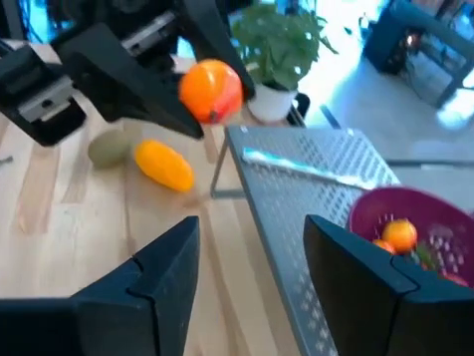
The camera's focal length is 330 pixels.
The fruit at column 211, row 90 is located 7.0 cm from the end effector's fingertips.
